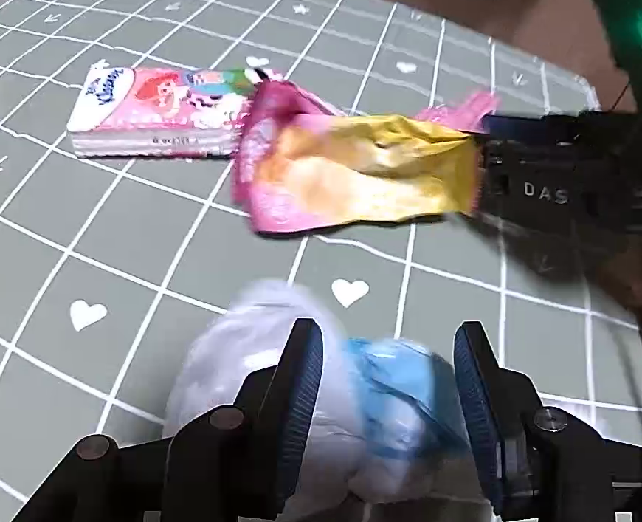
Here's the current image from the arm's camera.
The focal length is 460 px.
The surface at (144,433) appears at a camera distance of 140 millimetres.
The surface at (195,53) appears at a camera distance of 272 millimetres.
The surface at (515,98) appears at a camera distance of 314 millimetres.
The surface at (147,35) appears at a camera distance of 276 millimetres.
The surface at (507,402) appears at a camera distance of 83 millimetres.
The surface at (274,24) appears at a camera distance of 312 millimetres.
